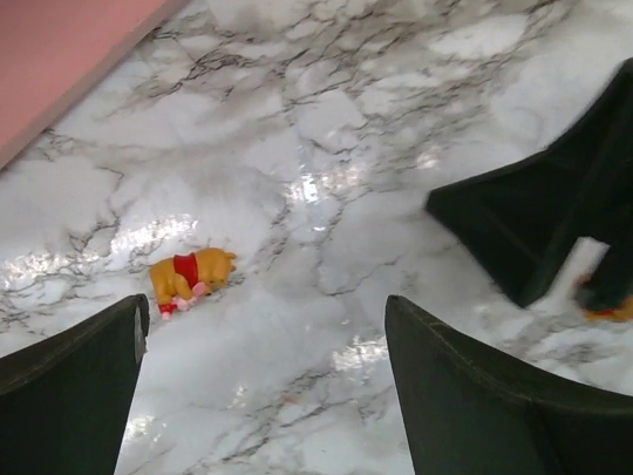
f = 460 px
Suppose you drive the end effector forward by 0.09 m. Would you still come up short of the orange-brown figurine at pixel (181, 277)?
No.
